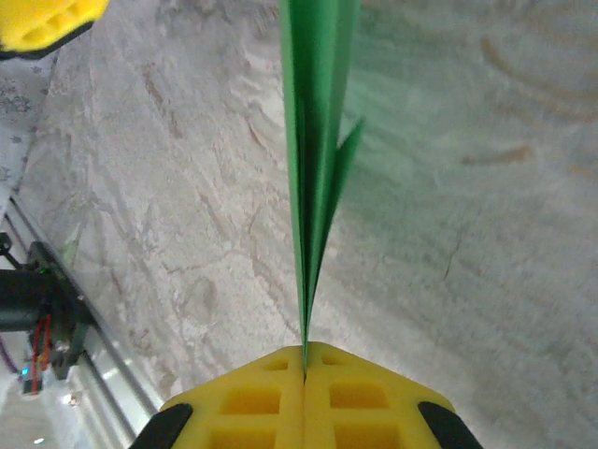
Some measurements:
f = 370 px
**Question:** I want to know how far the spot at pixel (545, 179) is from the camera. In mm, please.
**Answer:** 123 mm.

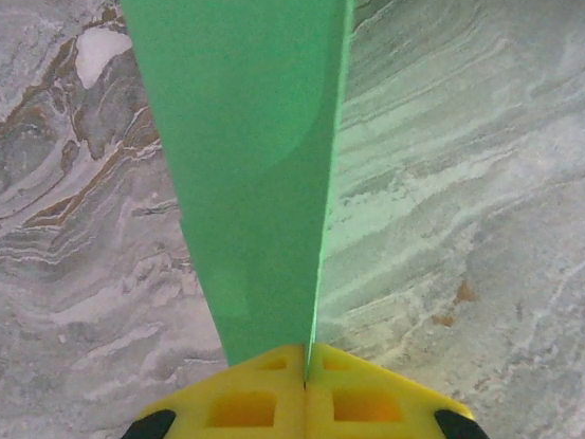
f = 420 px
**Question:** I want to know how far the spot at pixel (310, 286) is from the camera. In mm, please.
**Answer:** 104 mm.

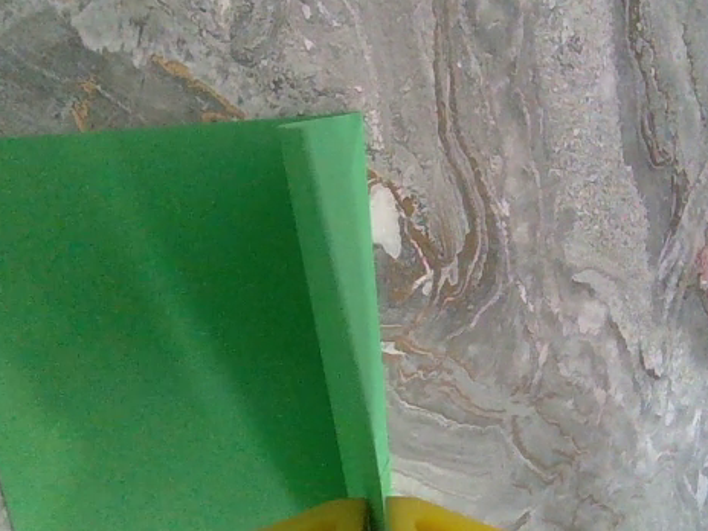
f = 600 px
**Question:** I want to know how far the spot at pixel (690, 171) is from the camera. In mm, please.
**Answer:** 295 mm.

